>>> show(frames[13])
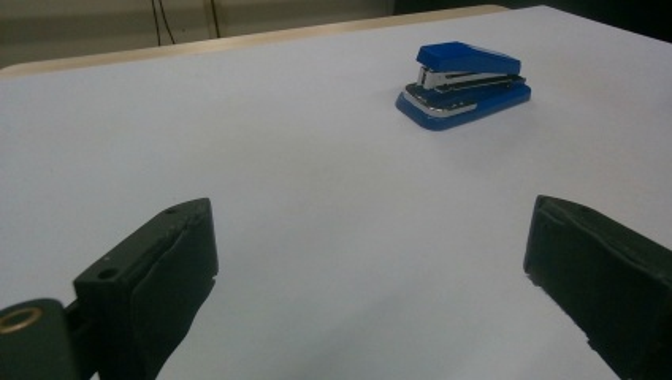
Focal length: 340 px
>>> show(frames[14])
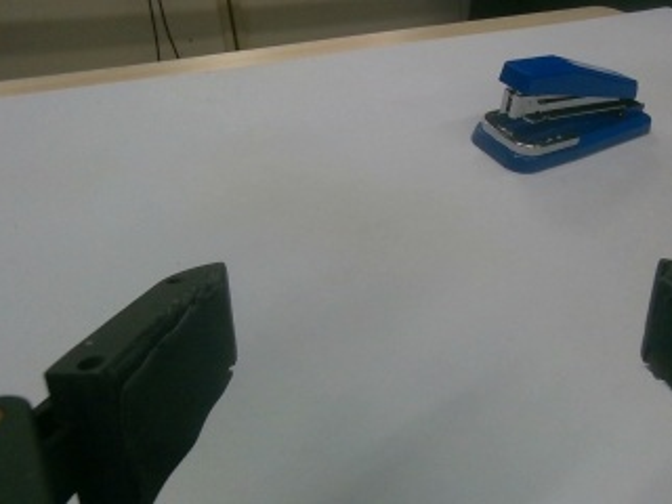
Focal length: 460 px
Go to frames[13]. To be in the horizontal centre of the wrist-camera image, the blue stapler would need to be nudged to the left.
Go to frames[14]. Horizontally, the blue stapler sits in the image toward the right.
